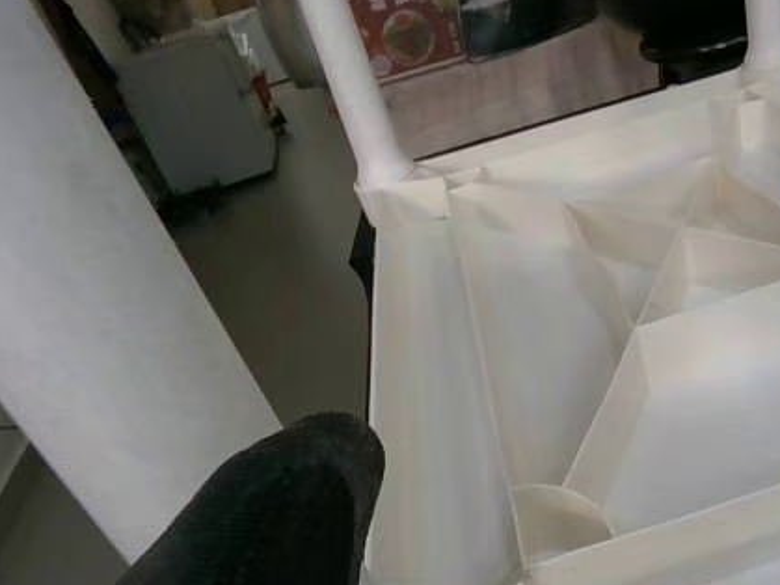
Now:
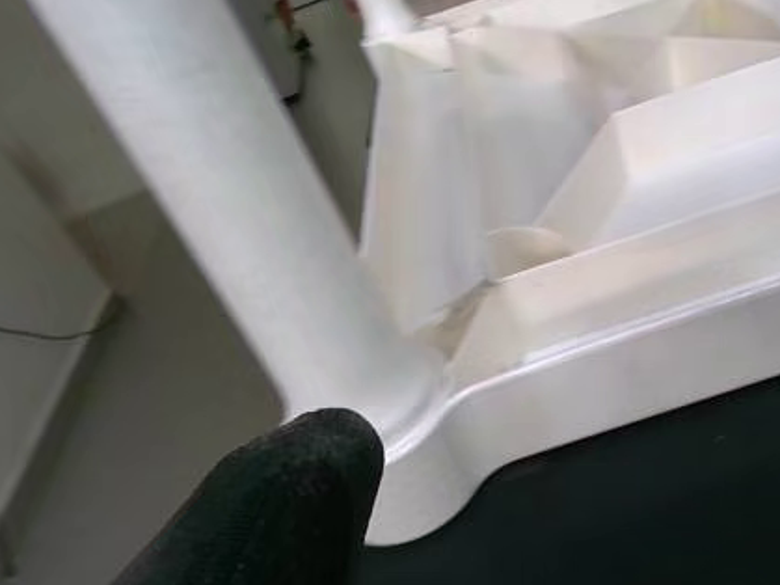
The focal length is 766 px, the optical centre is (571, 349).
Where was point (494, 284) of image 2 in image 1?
[525, 573]
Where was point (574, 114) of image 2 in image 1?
[583, 300]
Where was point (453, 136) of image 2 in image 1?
[457, 327]
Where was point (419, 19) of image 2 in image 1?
[414, 165]
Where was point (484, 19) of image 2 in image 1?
[482, 172]
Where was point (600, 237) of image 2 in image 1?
[625, 474]
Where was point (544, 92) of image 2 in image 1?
[549, 265]
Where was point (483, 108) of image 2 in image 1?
[486, 286]
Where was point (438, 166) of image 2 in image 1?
[444, 371]
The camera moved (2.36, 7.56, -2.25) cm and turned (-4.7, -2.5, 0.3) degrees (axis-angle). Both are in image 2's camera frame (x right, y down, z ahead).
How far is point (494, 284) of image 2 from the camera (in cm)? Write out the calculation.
Match in image 1: (525, 573)
Lens distortion: small
Corrected for the turn = (525, 573) rotated by (4.7, 2.5, -0.3) degrees = (560, 506)
Disparity in y = 506 - 284 = 222 px
Pixels from centre = 506 - 349 = 157 px
Depth = (focal length * move down - pixels from centre * move ahead) / disparity = (766 * 7.56 - 157 * (-2.25)) / 222 = (5790.96 - (-353.25)) / 222 = 6144.21 / 222 = 27.7 cm
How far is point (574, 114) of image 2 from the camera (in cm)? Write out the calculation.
Match in image 1: (583, 300)
Lens distortion: small
Corrected for the turn = (583, 300) rotated by (4.7, 2.5, -0.3) degrees = (616, 236)
Disparity in y = 236 - 114 = 122 px
Pixels from centre = 236 - 349 = -113 px
Depth = (focal length * move down - pixels from centre * move ahead) / disparity = (766 * 7.56 - (-113) * (-2.25)) / 122 = (5790.96 - 254.25) / 122 = 5536.71 / 122 = 45.4 cm
